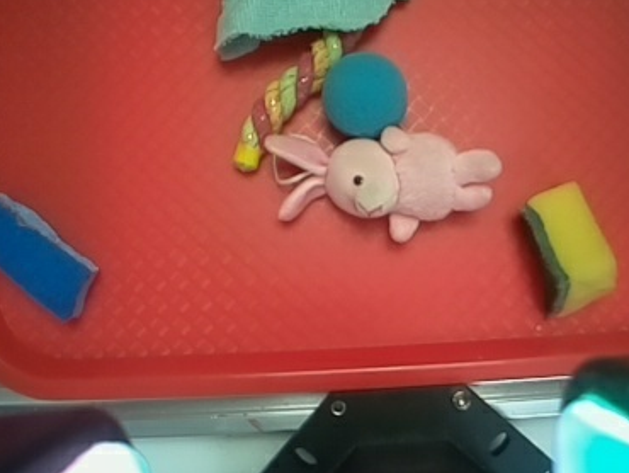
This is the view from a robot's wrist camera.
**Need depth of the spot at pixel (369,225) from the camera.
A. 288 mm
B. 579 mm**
A

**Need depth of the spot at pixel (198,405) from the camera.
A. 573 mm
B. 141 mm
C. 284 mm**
C

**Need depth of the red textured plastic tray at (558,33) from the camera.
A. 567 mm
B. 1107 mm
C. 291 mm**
C

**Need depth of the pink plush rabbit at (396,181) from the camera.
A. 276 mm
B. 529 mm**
A

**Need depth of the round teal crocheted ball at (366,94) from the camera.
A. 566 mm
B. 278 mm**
B

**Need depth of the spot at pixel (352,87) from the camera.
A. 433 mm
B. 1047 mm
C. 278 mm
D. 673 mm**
C

